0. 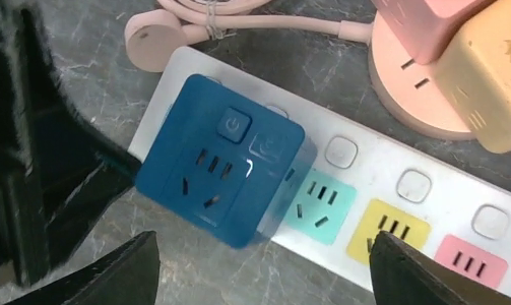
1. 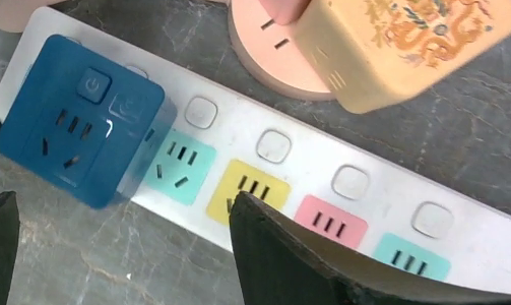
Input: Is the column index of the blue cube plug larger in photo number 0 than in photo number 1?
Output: yes
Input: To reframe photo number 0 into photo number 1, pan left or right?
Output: right
